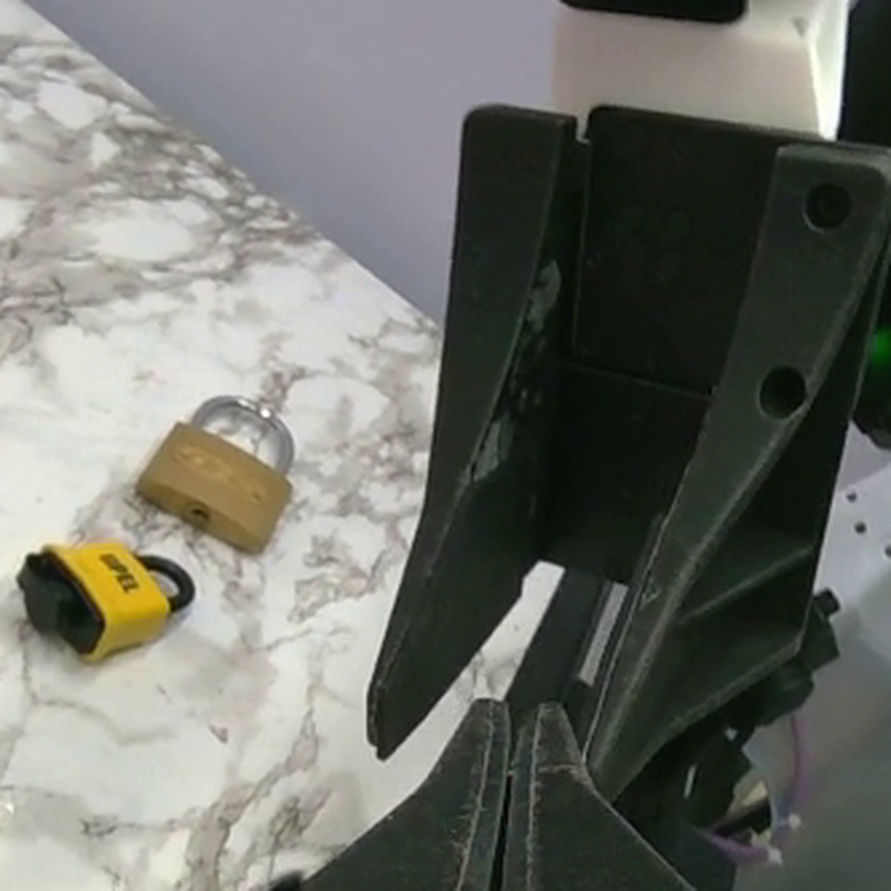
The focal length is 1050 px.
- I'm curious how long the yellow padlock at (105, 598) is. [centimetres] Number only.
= 7.1
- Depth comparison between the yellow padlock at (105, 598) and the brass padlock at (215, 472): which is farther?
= brass padlock
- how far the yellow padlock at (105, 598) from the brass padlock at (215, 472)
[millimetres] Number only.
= 115
